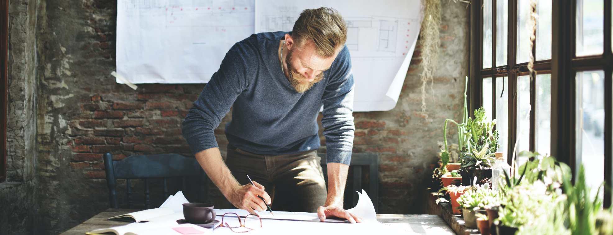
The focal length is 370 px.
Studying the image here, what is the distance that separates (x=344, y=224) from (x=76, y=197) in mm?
2260

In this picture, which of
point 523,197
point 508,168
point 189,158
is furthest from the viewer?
point 189,158

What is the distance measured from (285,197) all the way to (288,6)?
130 cm

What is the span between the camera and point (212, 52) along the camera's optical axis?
2.60 m

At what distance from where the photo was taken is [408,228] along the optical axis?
1478 mm

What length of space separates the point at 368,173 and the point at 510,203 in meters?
1.58

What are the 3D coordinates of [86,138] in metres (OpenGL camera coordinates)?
(-1.62, -0.16, -2.74)

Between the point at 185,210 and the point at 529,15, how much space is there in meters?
1.59

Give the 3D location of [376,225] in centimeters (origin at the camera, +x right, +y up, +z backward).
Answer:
(27, -43, -147)

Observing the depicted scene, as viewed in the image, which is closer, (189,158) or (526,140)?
(526,140)

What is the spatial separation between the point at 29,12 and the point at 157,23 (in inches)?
34.4

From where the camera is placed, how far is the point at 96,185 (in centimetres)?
277

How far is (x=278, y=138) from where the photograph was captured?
79.5 inches

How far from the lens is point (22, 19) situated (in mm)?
2549

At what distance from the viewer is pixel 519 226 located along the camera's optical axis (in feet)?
3.61

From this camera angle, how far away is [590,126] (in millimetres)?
1219

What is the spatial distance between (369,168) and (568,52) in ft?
5.13

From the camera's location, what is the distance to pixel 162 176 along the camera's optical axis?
2.33 meters

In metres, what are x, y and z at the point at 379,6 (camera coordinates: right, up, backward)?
(0.50, 0.75, -2.53)

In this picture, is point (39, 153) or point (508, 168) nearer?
point (508, 168)

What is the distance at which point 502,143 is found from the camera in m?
2.04

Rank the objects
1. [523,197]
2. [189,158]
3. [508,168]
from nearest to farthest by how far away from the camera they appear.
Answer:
[523,197]
[508,168]
[189,158]

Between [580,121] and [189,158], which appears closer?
[580,121]
